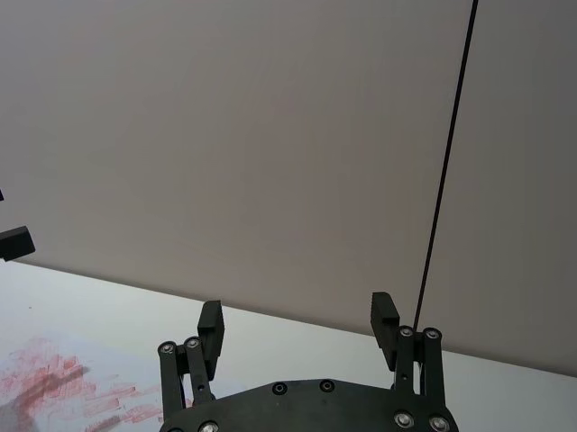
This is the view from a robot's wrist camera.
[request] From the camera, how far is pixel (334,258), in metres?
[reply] 0.468
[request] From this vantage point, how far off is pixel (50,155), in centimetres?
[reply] 54.8
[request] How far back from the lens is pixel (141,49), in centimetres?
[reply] 46.1
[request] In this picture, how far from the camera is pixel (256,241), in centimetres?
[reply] 49.2
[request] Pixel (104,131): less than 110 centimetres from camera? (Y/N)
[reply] Y
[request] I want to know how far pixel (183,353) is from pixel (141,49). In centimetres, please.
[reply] 44.4
